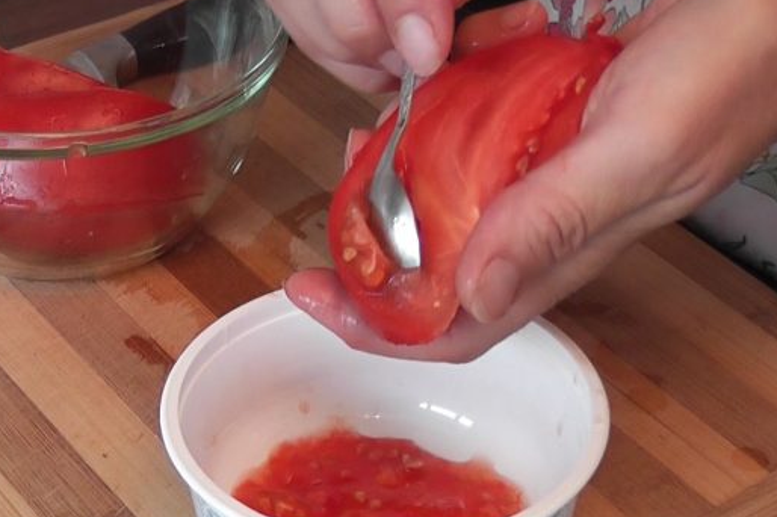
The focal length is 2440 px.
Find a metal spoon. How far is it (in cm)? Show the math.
Position in the image: (395, 192)
Edges: (401, 268), (404, 71)
Apparent size = √((404 - 401)² + (268 - 71)²) = 197 px
True size ≈ 6.5 cm
Distance from the camera = focal length × true size / apparent size = 2440 × 6.5 / 197 = 80.5 cm
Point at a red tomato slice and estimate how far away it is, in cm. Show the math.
Position in the image: (458, 171)
Edges: (359, 307), (561, 38)
Apparent size = √((561 - 359)² + (307 - 38)²) = 336 px
True size ≈ 11.2 cm
Distance from the camera = focal length × true size / apparent size = 2440 × 11.2 / 336 = 81.3 cm
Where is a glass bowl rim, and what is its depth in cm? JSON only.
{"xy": [21, 139], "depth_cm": 88.4}
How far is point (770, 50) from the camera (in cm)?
79.0
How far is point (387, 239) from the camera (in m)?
0.812
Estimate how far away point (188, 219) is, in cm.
95.2
